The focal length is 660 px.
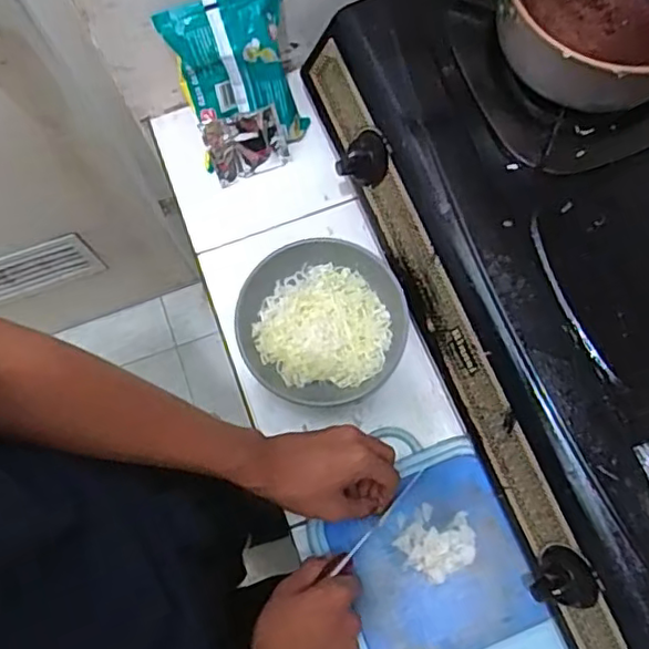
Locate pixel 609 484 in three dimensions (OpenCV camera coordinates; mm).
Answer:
(229, 128, 532)

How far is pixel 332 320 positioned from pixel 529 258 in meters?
0.19

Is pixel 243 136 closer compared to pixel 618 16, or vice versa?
pixel 618 16

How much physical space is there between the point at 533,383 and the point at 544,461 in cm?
6.6

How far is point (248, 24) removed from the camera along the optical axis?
2.013 ft

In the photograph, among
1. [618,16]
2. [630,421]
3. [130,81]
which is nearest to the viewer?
[630,421]

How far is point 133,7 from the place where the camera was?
58.7 centimetres

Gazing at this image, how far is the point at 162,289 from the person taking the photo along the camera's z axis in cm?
145.8

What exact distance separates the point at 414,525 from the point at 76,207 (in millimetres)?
719

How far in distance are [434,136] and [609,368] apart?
26.0 cm

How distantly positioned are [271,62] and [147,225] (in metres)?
0.58

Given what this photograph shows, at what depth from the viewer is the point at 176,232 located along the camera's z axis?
1.22 m

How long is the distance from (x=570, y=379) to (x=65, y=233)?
0.84 m

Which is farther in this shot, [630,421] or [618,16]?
[618,16]

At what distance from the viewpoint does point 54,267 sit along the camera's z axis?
1.18 m

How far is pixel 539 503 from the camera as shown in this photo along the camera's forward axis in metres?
0.57

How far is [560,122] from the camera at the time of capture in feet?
1.96

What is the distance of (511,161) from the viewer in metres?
0.59

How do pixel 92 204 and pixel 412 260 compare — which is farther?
pixel 92 204

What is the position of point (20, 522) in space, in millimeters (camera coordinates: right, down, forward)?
(-146, 95, 318)

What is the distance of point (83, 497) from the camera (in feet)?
1.29

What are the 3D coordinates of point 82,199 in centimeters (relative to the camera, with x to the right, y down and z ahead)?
(-37.0, -19.1, 101.5)

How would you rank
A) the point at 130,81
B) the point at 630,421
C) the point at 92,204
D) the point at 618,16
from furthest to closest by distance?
the point at 92,204
the point at 130,81
the point at 618,16
the point at 630,421
